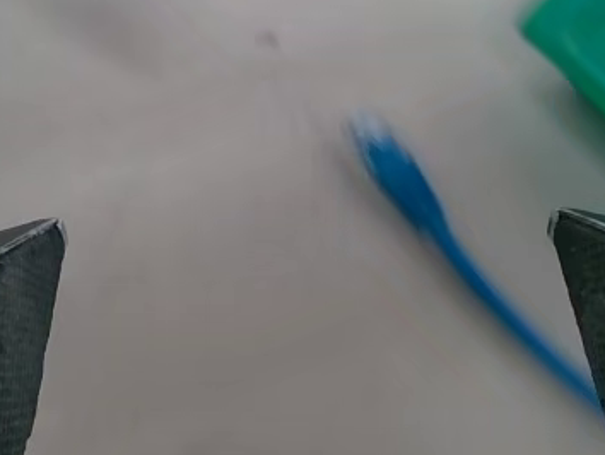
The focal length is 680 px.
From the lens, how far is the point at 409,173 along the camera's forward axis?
19.2 centimetres

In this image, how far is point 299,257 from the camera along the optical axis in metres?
0.17

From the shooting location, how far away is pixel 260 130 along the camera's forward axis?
0.20 metres

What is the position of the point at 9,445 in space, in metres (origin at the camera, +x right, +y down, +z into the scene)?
(-0.035, 0.026, 0.079)

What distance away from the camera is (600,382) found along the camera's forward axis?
9.5 cm

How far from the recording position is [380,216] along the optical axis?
18.7 centimetres

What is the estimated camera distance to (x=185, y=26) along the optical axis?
0.22 metres

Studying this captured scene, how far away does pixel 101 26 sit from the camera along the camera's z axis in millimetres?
211

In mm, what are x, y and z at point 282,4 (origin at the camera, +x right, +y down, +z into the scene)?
(-7, -78, 229)

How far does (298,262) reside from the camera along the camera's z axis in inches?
6.86

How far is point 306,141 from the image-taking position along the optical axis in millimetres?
197

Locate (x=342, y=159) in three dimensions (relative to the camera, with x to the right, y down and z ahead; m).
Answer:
(0.011, -0.020, 0.196)
